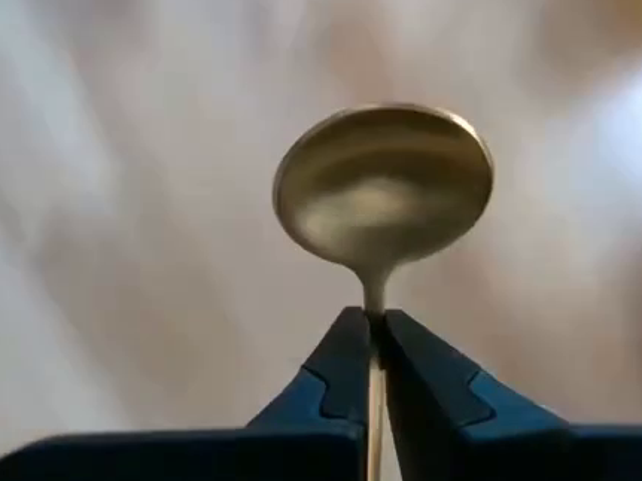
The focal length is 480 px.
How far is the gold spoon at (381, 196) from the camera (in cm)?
9.5
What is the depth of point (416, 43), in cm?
19.6
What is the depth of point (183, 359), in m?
0.176
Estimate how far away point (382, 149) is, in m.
0.090
